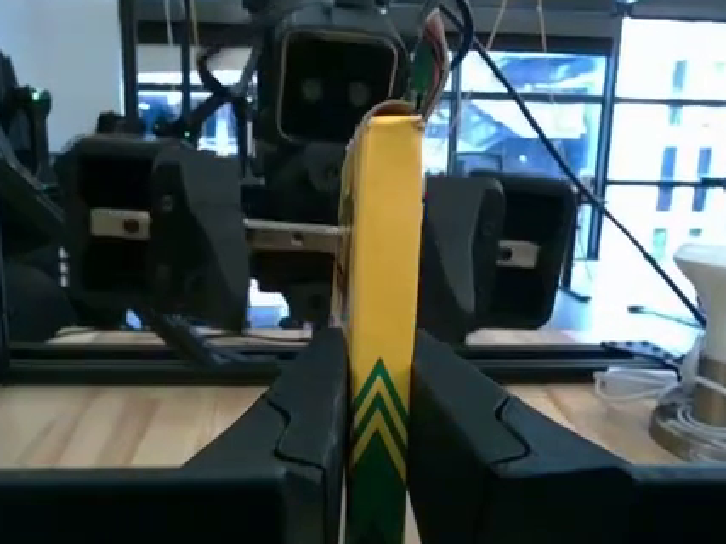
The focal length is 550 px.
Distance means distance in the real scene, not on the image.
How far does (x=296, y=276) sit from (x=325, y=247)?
15mm

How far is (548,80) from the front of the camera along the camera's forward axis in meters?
4.250

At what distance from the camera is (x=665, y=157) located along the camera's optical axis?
4.102m

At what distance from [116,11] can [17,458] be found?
374.9cm

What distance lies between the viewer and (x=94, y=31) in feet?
10.962

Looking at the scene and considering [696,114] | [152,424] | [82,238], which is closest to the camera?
[82,238]

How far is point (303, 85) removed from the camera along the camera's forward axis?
199 millimetres

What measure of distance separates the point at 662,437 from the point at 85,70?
12.280ft

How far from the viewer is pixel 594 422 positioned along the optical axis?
1.721 ft

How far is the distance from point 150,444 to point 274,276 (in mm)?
324

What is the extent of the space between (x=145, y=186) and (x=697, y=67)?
15.658 feet

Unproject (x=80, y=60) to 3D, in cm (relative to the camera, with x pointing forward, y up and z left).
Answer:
(330.6, 131.6, 175.5)

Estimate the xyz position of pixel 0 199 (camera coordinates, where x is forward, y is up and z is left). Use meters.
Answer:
(0.546, 0.075, 0.374)

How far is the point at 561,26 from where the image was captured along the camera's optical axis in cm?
415.6

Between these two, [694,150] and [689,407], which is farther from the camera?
[694,150]

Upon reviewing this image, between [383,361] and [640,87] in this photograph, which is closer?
[383,361]

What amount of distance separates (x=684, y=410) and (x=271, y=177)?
1.474ft

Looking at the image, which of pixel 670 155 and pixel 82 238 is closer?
pixel 82 238

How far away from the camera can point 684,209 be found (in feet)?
13.440

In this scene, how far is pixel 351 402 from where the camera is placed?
3.39 inches

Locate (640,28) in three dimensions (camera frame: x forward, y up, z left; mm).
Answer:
(4077, 1762, -1993)

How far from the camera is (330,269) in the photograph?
0.659ft

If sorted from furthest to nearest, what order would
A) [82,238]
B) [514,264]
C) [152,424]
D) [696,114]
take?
[696,114] → [152,424] → [514,264] → [82,238]
